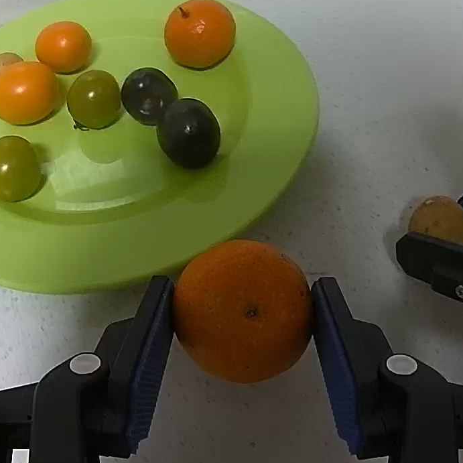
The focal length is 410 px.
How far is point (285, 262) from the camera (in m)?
0.113
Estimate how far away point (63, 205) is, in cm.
16.7
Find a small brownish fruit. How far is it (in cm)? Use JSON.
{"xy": [3, 63], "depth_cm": 19.3}
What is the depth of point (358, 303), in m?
0.153
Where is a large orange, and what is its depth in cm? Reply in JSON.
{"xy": [242, 309], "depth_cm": 10.0}
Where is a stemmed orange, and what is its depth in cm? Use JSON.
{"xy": [199, 33], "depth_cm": 20.6}
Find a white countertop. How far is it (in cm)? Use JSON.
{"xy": [415, 77], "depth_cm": 25.0}
